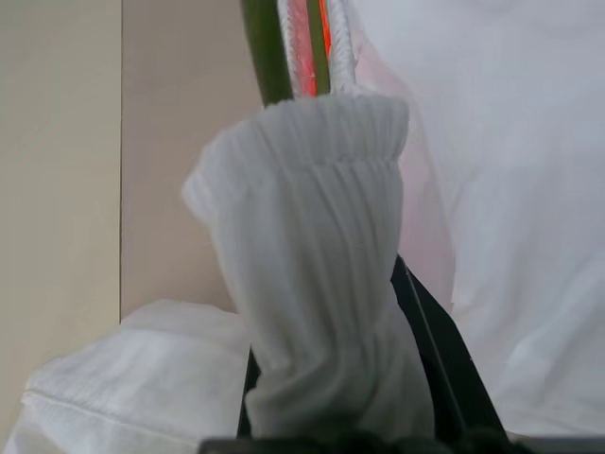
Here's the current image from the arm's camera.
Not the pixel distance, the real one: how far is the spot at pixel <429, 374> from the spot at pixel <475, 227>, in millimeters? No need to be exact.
166 mm

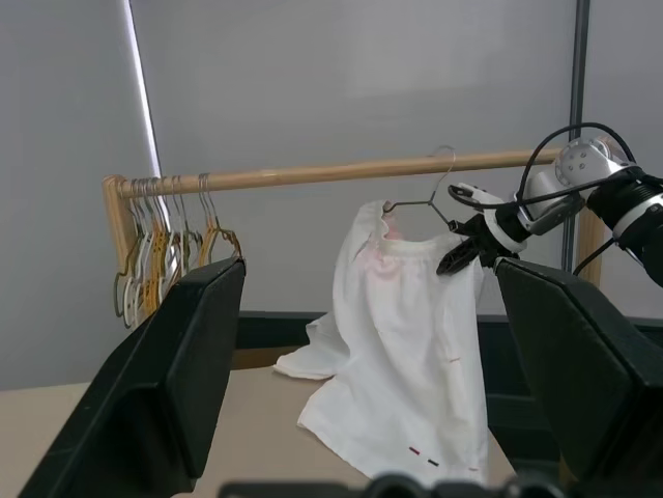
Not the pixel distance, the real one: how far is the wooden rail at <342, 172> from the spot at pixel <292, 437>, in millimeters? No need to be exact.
398 mm

